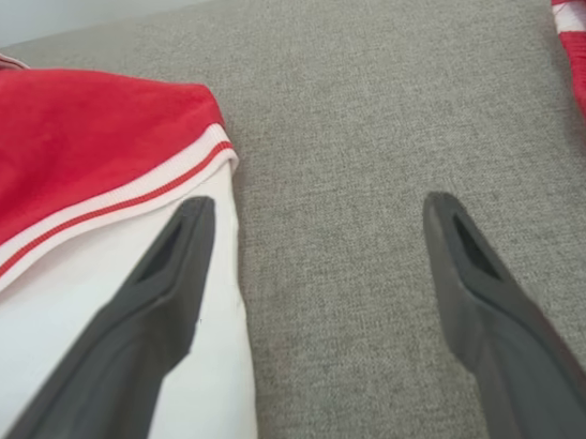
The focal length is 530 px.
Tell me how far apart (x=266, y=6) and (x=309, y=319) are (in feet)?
0.72

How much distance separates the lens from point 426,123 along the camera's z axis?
0.639ft

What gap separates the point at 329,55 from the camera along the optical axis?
0.24 meters

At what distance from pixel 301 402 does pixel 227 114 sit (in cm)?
13.2

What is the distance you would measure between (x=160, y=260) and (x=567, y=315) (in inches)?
4.19

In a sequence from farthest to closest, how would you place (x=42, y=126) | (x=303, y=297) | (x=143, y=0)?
(x=143, y=0), (x=42, y=126), (x=303, y=297)

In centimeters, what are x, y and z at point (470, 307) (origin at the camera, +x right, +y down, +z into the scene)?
(2.8, 1.4, 8.1)

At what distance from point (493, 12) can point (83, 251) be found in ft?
0.68

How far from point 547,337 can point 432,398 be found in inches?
2.74

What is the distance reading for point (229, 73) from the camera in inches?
10.03

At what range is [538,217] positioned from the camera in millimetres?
156

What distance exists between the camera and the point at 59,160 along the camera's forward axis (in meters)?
0.19

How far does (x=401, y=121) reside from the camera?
0.654 feet

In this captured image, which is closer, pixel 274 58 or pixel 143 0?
pixel 274 58

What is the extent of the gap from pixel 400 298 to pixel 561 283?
4.5 cm

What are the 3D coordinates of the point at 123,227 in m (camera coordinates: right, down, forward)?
(-0.058, 0.002, 0.187)

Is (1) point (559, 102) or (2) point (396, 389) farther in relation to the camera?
(1) point (559, 102)

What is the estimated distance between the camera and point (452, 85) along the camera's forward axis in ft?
0.68

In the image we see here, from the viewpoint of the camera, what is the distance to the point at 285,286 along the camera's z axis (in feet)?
0.55

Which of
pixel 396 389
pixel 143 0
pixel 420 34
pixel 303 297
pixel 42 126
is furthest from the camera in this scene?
pixel 143 0

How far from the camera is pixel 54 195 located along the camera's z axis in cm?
19.3

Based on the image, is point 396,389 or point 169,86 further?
point 169,86

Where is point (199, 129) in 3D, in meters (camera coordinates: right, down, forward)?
(-0.034, -0.033, 0.192)
